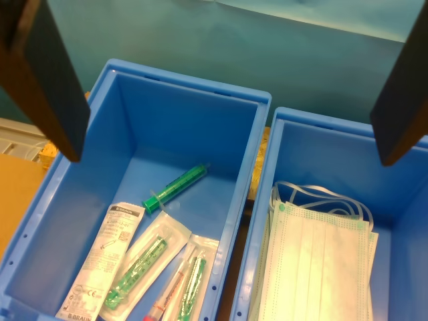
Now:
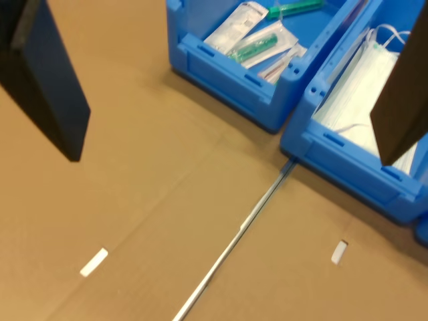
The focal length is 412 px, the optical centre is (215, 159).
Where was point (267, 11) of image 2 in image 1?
[143, 208]
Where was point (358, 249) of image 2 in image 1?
out of view
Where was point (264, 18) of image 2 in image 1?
[143, 217]
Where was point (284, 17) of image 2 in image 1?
[167, 204]
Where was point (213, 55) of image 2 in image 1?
out of view
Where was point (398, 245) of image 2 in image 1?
out of view
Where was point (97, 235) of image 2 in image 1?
out of view
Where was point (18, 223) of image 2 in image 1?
out of view
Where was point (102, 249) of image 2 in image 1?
out of view
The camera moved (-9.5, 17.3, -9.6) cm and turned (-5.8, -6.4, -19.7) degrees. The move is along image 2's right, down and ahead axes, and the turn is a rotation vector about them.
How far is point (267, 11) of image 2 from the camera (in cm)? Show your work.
In image 1: (143, 208)
Lens distortion: small
Corrected for the turn = (143, 208) rotated by (5.8, 6.4, 19.7) degrees = (184, 148)
Shift in y = 148 - 11 = 137 px
Pixels from centre = 148 - 159 = -11 px
Depth = (focal length × move down - pixels from centre × move ahead) / shift = (412 × 17.3 - (-11) × (-9.6)) / 137 = (7127.6 - 105.6) / 137 = 7022 / 137 = 51.3 cm
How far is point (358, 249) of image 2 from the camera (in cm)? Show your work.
In image 1: out of view, so can't triangulate
Depth by eye ≈ 39.2 cm
